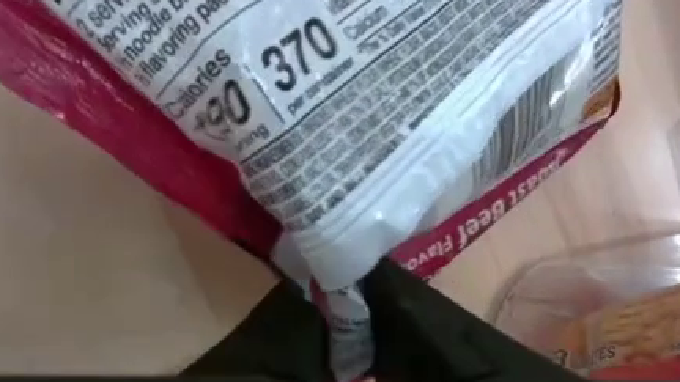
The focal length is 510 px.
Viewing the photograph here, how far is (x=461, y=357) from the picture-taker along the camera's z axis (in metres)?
0.06

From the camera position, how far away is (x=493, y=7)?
9.2 centimetres

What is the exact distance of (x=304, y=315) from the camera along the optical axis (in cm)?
7.5

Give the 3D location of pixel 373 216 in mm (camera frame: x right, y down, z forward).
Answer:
(5, 4, 76)

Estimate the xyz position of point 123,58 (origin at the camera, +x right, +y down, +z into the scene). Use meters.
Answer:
(-0.031, -0.019, 0.070)

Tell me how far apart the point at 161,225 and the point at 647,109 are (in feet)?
0.58

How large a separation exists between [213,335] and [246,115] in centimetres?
6.1

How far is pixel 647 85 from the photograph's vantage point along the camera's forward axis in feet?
0.64

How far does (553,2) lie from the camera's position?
0.329 feet

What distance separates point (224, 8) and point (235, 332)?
44mm

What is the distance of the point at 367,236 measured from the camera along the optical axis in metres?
0.08

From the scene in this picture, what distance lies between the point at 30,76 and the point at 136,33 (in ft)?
0.07

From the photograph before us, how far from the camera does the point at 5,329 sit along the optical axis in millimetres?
92

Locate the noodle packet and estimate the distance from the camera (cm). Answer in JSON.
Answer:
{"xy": [317, 60], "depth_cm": 7.4}

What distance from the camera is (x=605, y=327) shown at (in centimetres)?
14.0

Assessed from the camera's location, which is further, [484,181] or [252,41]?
[484,181]

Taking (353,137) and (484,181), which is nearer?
(353,137)

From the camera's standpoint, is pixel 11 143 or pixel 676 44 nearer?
pixel 11 143
